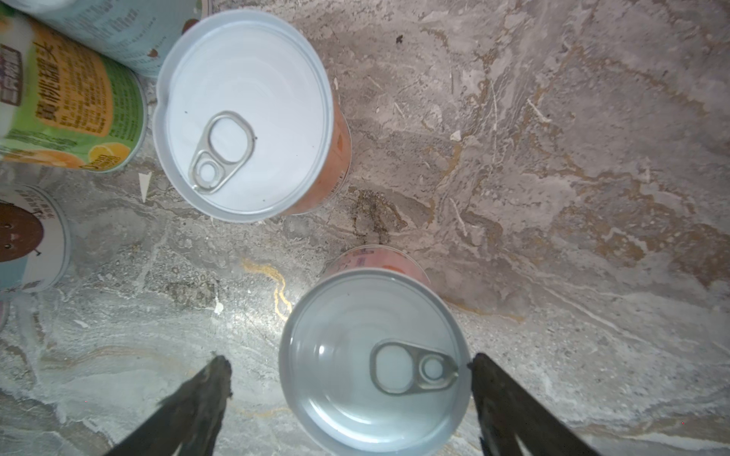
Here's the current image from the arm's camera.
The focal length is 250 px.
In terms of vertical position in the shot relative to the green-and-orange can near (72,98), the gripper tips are further down.
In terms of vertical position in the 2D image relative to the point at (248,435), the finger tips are further up.
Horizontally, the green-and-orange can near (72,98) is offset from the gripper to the left.
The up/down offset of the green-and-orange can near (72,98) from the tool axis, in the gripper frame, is 0.083 m up.
